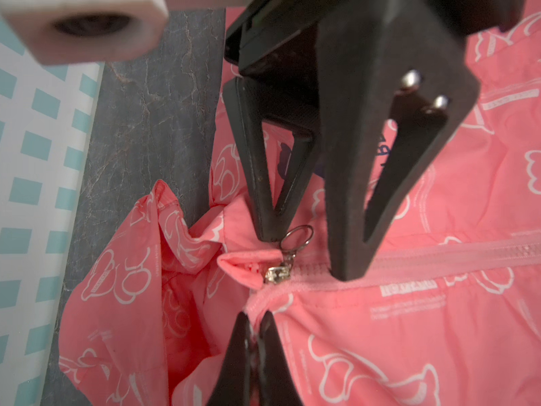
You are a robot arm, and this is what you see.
* **depth of pixel <237, 104>:** 4.1 inches
* **camera-to-pixel <213, 96> distance:** 10.7 inches
* **range offset pixel <394, 326> behind pixel <239, 343>:** 1.9 inches
* **pixel <189, 199> depth from viewpoint:** 10.0 inches
* **camera range to pixel <486, 212>:** 6.0 inches
* **pixel <83, 178> camera range:** 12.0 inches
